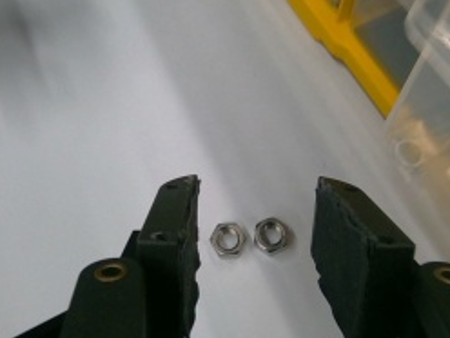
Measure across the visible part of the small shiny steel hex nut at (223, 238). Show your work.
Physical size ~ 2.1 cm
Opposite edges: (211, 238), (244, 238)
Apparent size = 244 - 211 = 33 px
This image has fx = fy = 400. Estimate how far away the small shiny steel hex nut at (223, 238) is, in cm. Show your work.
Depth = focal length * physical size / apparent size = 400 * 2.1 / 33 = 25.5 cm
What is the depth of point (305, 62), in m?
0.31
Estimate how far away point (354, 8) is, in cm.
27.2
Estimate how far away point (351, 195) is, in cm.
8.9
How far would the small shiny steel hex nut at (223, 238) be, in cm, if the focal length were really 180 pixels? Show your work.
Depth = focal length * physical size / apparent size = 180 * 2.1 / 33 = 11.5 cm
